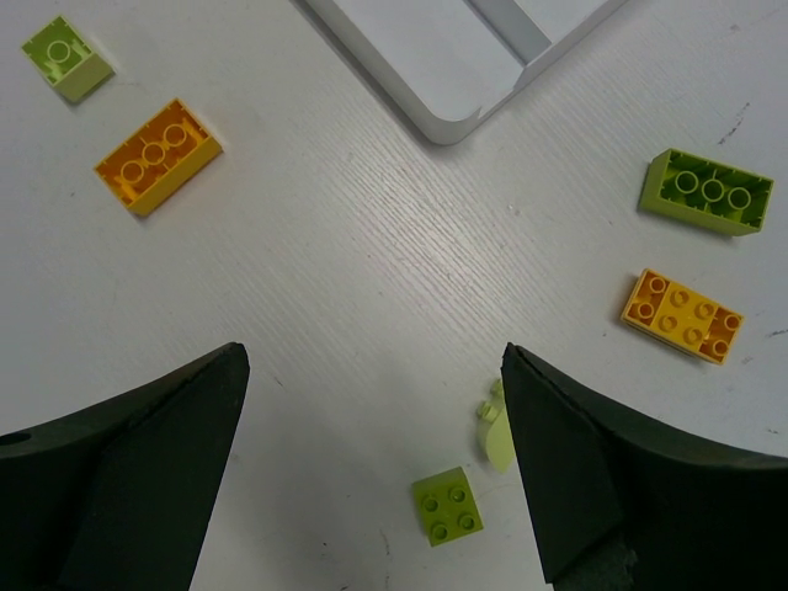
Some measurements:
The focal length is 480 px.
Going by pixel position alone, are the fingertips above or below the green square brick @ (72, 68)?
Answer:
below
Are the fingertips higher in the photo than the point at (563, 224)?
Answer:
nope
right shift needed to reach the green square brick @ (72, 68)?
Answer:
nope
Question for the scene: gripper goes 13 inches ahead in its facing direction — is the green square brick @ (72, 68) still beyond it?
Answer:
nope
